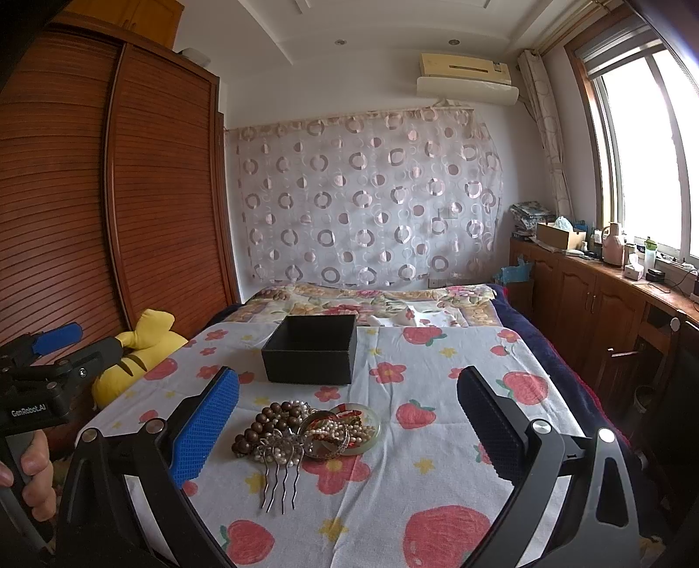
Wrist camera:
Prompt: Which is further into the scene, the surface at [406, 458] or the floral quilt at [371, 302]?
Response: The farther one is the floral quilt at [371, 302].

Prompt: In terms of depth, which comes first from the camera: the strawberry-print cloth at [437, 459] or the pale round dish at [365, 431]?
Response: It's the strawberry-print cloth.

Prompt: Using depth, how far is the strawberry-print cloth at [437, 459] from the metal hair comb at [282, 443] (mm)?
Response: Best guess: 164 millimeters.

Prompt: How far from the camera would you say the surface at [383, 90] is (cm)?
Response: I'd say 174.7 centimeters.

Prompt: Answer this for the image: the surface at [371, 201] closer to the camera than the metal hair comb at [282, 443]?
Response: No.

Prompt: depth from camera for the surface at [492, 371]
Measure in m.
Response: Around 0.356 meters.

